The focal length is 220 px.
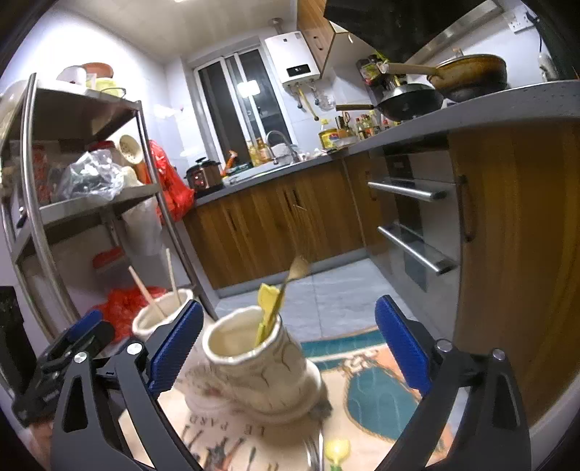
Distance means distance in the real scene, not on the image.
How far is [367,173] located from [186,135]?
1.624 m

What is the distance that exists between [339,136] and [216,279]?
1518 millimetres

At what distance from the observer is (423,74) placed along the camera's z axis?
411 millimetres

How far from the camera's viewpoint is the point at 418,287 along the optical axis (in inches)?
29.84

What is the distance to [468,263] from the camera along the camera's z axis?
0.404m

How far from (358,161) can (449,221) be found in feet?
2.355

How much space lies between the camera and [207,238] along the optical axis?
5.080ft

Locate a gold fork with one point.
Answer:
[290,279]

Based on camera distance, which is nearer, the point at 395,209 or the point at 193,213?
the point at 395,209

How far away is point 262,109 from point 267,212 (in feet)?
3.862

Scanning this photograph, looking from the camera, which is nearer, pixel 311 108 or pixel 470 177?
pixel 470 177

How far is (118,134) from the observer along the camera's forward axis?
0.869 metres

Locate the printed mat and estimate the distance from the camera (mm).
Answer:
(377, 395), 183 mm

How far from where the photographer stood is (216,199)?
4.797ft

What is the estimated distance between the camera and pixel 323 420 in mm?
177

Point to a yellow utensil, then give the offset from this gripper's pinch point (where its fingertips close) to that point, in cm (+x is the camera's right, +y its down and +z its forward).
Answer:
(266, 308), offset (-2.3, 2.8, 7.1)

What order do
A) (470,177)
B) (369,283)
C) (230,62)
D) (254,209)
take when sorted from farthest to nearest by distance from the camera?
1. (230,62)
2. (254,209)
3. (369,283)
4. (470,177)

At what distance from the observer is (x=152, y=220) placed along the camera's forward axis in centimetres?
85.3

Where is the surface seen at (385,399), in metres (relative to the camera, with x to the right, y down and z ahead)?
(0.099, 0.168, 0.174)

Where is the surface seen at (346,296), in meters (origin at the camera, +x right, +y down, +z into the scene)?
(0.328, 0.333, 1.246)
